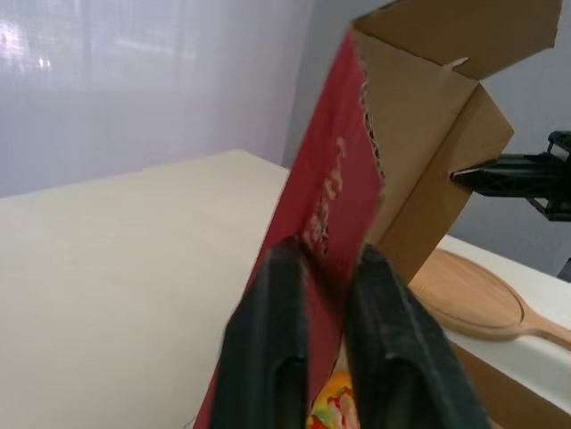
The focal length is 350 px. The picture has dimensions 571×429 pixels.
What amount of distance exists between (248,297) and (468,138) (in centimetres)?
24.8

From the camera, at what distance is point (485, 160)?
10.26 inches

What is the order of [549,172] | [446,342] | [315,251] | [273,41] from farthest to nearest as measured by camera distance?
[273,41], [549,172], [315,251], [446,342]

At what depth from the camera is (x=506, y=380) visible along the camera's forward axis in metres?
0.28

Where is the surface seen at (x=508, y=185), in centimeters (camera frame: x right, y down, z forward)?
(16.1, -2.1, 25.5)

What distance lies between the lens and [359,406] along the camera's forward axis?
0.07 m

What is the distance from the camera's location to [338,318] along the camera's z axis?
0.258ft

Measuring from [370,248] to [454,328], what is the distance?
389mm

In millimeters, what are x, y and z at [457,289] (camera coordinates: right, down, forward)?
(230, 102, 476)

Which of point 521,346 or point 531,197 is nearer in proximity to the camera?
point 531,197

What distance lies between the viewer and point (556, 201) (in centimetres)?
25.1

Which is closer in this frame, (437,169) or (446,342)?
(446,342)

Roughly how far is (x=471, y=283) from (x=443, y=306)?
0.10 metres

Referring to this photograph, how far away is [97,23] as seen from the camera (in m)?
0.52

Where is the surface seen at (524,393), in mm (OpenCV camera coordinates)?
(183, 139, 270)

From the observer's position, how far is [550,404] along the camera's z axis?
10.32 inches

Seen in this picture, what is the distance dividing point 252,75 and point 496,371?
0.74 meters

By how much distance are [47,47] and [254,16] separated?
42.6 cm

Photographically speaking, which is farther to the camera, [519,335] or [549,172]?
[519,335]

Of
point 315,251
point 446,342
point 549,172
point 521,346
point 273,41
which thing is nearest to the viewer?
point 446,342

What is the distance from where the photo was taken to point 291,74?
2.995ft

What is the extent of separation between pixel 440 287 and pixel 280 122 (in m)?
0.62

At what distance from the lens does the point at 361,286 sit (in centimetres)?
6.6
